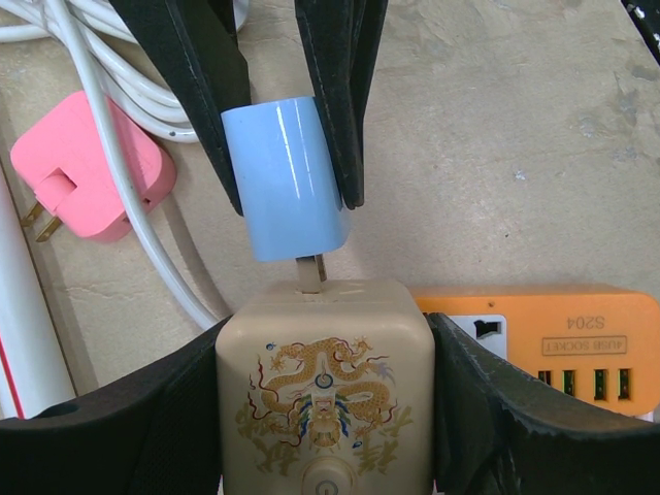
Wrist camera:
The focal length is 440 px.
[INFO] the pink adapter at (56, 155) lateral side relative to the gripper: Left
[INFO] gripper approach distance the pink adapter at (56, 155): 9 cm
